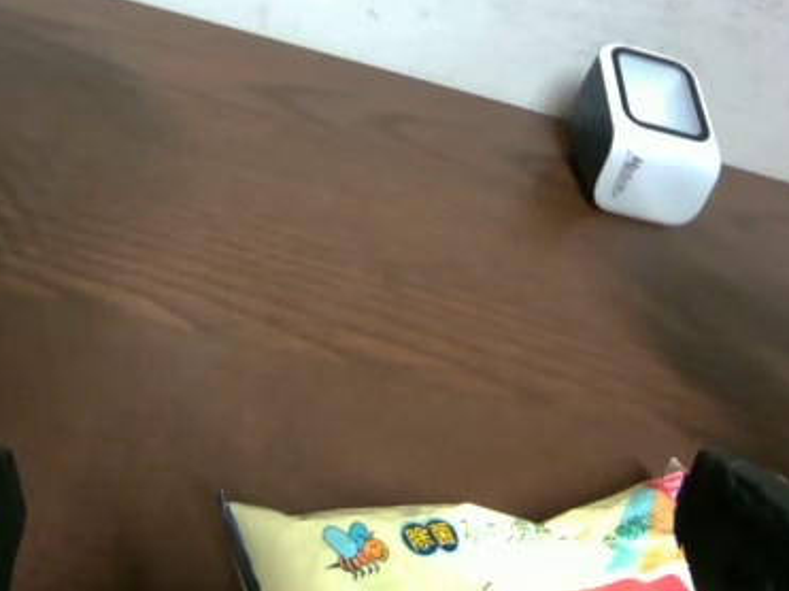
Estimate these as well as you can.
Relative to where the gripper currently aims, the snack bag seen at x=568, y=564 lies three inches to the right and five inches down.
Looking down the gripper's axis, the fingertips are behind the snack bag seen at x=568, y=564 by three inches.
